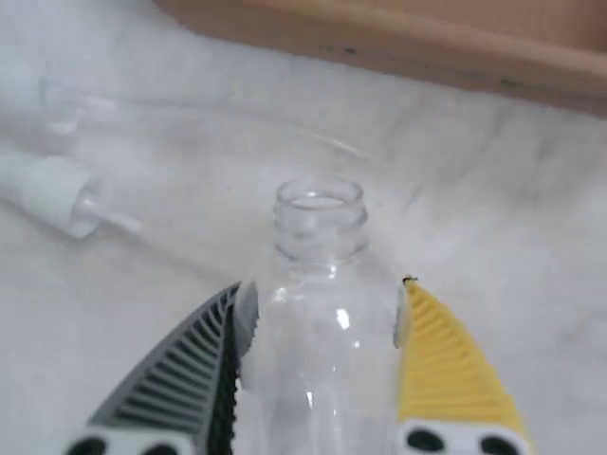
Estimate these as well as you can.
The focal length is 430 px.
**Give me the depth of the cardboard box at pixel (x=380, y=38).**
I'd estimate 10.7 cm.

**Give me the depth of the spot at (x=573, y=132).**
I'd estimate 13.5 cm.

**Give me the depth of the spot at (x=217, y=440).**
I'd estimate 9.5 cm.

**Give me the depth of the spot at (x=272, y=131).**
I'd estimate 13.9 cm.

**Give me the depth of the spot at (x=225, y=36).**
I'd estimate 12.8 cm.

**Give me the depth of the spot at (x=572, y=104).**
I'd estimate 12.7 cm.

